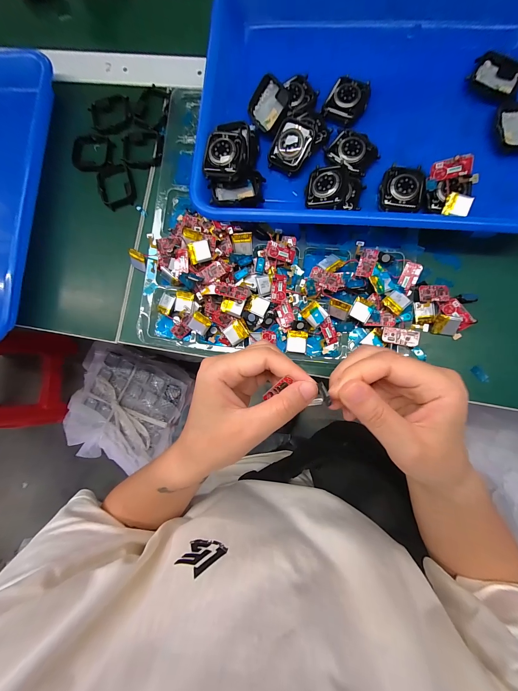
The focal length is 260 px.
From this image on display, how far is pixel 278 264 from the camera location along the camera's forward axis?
253mm

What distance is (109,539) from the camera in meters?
0.220

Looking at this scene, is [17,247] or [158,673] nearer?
[158,673]

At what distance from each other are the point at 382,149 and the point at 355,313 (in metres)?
0.158

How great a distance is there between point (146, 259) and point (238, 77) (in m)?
0.210

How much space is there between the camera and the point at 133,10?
97.7 cm

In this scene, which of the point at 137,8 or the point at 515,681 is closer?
the point at 515,681

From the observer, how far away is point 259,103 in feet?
0.846

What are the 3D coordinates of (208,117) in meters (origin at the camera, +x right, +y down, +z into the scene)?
(-0.048, -0.217, 0.249)

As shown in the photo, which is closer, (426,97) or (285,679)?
(285,679)

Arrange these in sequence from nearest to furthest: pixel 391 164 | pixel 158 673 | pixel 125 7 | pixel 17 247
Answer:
pixel 158 673, pixel 391 164, pixel 17 247, pixel 125 7

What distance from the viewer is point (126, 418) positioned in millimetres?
803

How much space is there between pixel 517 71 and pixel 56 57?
0.463 metres

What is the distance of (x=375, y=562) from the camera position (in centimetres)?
21.1

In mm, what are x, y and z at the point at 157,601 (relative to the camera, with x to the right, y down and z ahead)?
(-61, 154, 158)

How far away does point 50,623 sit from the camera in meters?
0.144

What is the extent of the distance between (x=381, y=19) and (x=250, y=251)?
271mm

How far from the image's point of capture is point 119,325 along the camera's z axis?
279 millimetres

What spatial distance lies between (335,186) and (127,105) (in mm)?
254

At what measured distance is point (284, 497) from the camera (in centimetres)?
28.6

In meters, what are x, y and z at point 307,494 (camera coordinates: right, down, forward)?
(0.055, 0.168, 0.296)

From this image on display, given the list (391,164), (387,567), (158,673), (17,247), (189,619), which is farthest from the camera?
(17,247)

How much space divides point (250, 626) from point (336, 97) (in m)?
0.425
